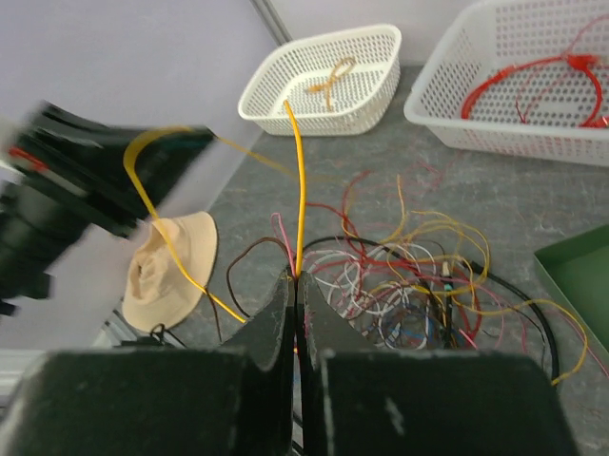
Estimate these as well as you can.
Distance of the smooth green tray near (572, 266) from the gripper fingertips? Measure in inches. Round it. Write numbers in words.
Seventeen inches
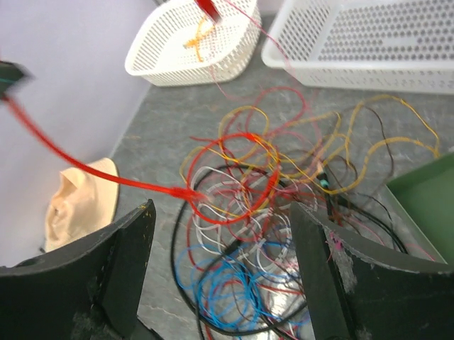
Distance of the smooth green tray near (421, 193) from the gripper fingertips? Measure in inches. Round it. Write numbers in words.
Thirteen inches
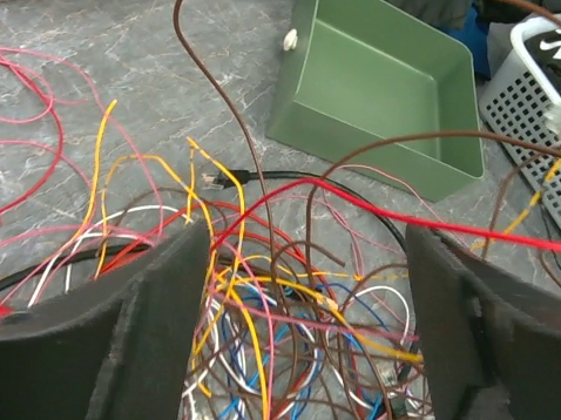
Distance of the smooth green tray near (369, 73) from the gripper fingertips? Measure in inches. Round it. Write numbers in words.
Fifteen inches
